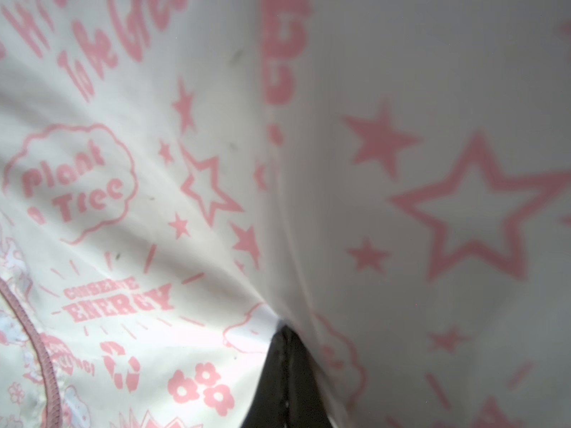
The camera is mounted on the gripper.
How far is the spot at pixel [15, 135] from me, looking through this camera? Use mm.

83mm.

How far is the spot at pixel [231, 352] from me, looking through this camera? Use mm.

99mm.

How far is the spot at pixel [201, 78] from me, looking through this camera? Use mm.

58mm.

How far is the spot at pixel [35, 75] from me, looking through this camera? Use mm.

74mm.

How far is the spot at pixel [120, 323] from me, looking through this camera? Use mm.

112mm.

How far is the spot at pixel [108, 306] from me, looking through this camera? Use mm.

109mm.

